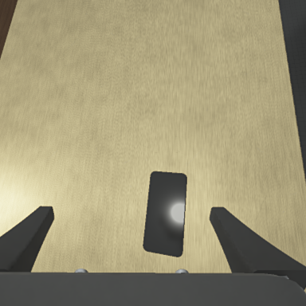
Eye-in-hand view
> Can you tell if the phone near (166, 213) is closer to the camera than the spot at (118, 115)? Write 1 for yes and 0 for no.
1
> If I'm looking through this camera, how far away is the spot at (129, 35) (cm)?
Approximately 52.4 cm
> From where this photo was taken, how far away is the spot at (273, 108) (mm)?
Approximately 413 mm
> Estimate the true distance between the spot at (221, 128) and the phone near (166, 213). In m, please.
Approximately 0.198 m
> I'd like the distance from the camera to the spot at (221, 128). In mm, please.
Approximately 417 mm
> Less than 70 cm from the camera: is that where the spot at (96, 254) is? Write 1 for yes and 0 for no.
1
